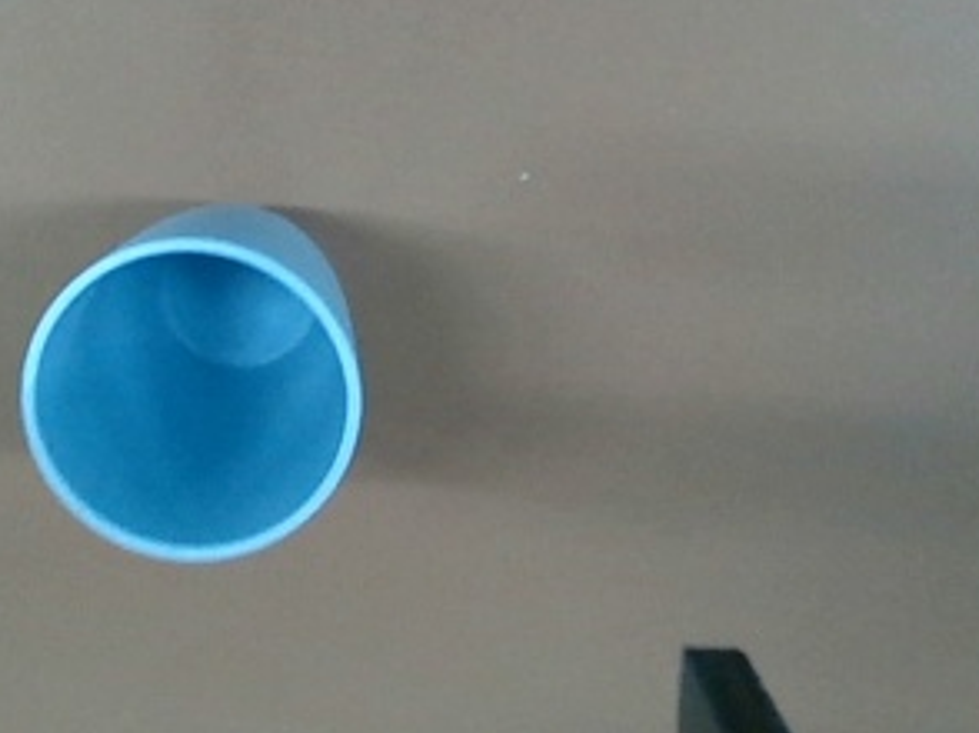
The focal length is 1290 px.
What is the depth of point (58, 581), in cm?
42.3
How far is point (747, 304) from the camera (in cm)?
40.2
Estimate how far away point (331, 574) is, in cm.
42.1
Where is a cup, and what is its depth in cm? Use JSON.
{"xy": [194, 371], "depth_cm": 39.8}
